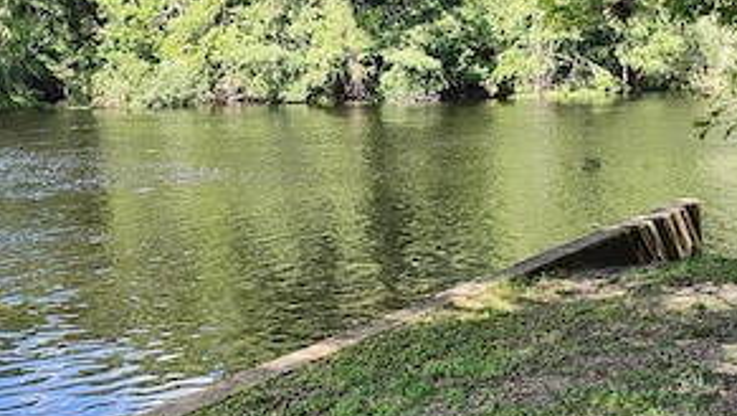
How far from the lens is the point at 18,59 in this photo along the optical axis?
52.5m

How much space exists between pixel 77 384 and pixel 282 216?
9970 millimetres

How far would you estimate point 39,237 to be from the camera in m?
19.0

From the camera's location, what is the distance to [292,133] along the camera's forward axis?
37.1m

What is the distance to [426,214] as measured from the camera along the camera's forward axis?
65.7 feet

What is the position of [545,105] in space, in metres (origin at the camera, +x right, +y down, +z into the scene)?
(7.07, -4.09, 45.91)

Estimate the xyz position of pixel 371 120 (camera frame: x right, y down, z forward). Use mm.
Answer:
(100, -3140, 41509)

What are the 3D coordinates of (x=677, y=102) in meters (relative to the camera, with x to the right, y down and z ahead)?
(11.72, -3.99, 43.55)

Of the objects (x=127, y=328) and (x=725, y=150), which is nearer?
(x=127, y=328)

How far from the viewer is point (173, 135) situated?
37.7 metres

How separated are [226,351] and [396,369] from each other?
5838 millimetres

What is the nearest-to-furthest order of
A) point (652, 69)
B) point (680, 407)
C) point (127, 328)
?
point (680, 407) < point (127, 328) < point (652, 69)

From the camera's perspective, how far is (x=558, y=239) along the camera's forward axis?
17.2m

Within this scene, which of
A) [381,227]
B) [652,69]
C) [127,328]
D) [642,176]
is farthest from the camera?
[652,69]

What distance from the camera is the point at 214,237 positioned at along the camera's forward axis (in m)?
18.5

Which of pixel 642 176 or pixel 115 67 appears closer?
pixel 642 176

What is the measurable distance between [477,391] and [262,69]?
1846 inches

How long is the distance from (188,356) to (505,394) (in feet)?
22.1

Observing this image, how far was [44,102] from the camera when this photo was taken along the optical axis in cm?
5531

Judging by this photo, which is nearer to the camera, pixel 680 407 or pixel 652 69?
pixel 680 407

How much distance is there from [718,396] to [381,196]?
17604 mm

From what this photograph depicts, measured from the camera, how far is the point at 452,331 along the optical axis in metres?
6.80

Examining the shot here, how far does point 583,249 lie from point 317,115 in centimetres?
3566
